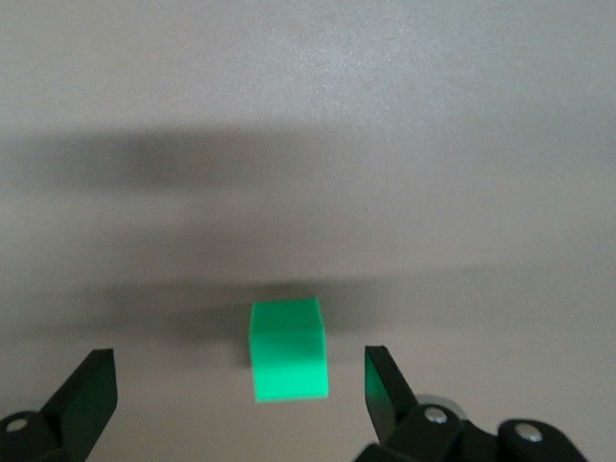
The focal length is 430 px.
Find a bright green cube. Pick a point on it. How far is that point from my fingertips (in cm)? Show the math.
Where the fingertips would meet: pixel (240, 355), depth ≈ 16.4 cm
Bright green cube: pixel (286, 333), depth ≈ 19.8 cm
Ahead = object depth - fingertip depth = 19.8 - 16.4 = 3.4 cm
Right of the fingertips ≈ 1.9 cm
Down from the fingertips ≈ 0.2 cm
Straight-line distance = √(ahead² + right² + down²) = √(3.4² + 1.9² + 0.2²) = 3.9 cm
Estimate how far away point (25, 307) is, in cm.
22.9
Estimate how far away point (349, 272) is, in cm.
22.2
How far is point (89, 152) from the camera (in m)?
0.209
